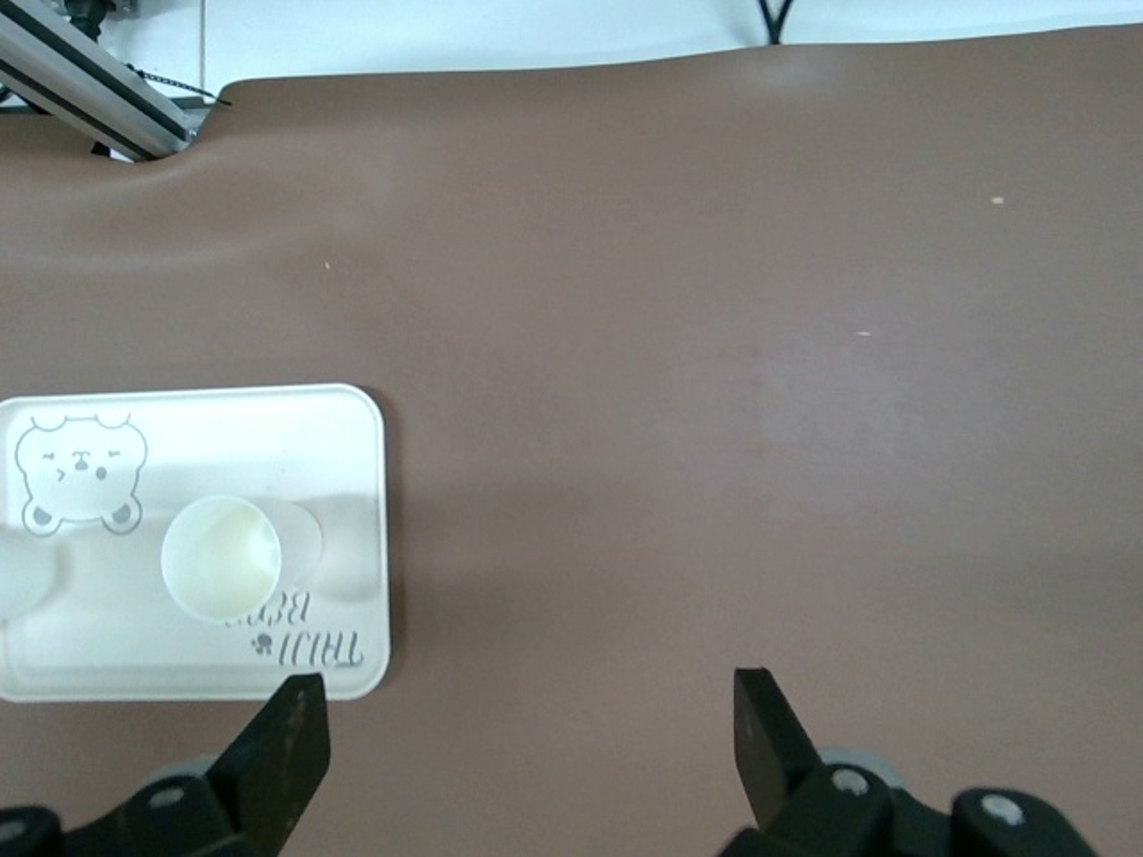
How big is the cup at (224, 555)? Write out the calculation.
True span: about 9.9 cm
Edge pixels: (170, 595), (294, 504)
Span in the image = sqrt((294 - 170)^2 + (595 - 504)^2) = 154 px
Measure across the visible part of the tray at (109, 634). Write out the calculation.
True span: about 22.3 cm
Edge pixels: (193, 392), (194, 699)
Span in the image = sqrt((194 - 193)^2 + (699 - 392)^2) = 307 px
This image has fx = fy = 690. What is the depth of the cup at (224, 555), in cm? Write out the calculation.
Depth = focal length * true span / span in the image = 690 * 9.9 / 154 = 44.4 cm
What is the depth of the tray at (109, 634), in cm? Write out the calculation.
Depth = focal length * true span / span in the image = 690 * 22.3 / 307 = 50.1 cm
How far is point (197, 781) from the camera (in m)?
0.11
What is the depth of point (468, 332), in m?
0.49
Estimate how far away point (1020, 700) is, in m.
0.45
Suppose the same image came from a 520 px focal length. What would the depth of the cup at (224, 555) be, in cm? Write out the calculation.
Depth = focal length * true span / span in the image = 520 * 9.9 / 154 = 33.4 cm
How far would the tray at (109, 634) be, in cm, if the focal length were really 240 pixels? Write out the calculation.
Depth = focal length * true span / span in the image = 240 * 22.3 / 307 = 17.4 cm
